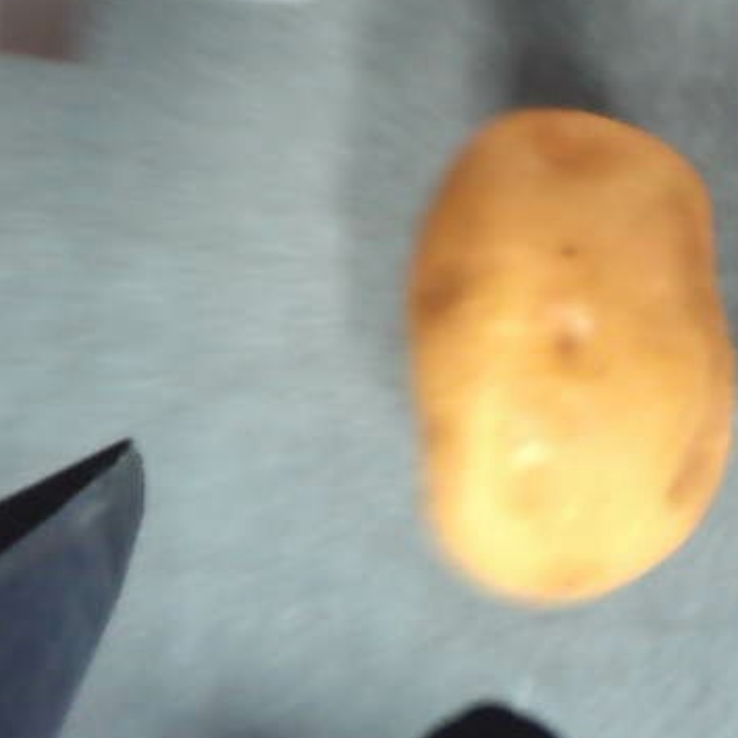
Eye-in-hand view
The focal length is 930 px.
Prompt: Is the orange-brown potato on the left or right of the gripper as seen in the photo?
[A] right
[B] left
Response: [A]

Prompt: Suppose you drive the end effector forward by 1 centimetre. Would you still come up short of the orange-brown potato?
[A] Yes
[B] No
Response: [A]

